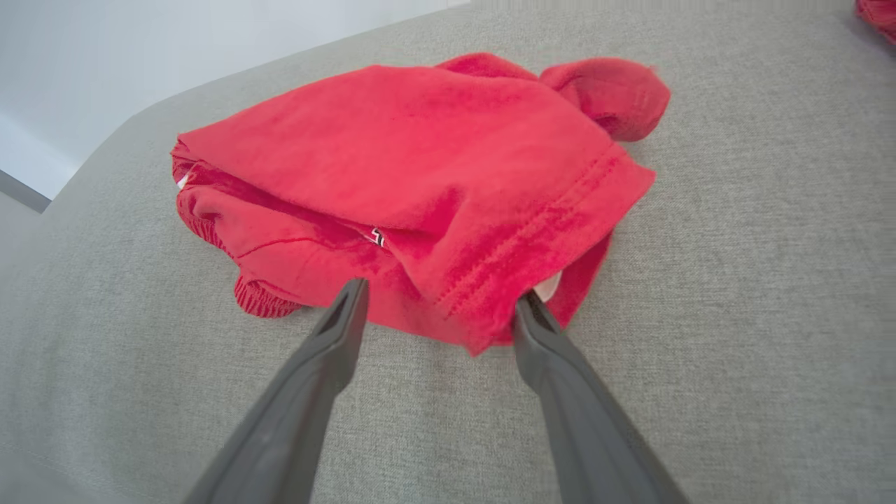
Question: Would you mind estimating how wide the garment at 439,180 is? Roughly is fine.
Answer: About 12 centimeters

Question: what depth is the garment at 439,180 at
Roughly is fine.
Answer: About 13 centimeters

